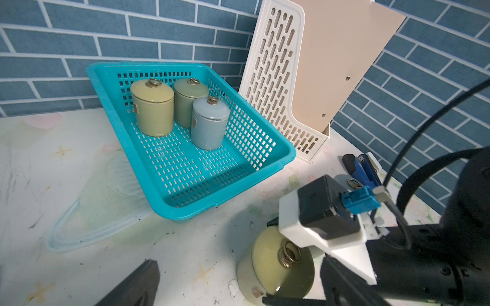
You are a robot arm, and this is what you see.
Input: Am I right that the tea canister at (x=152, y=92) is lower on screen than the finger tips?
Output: No.
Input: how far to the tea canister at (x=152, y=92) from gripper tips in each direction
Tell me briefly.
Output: Roughly 6.7 inches left, 2.0 inches up and 11.5 inches forward.
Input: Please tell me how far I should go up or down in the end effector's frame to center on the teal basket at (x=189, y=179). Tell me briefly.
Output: Move 3.8 inches down.
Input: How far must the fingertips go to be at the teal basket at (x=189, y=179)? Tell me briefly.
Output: approx 10.7 inches
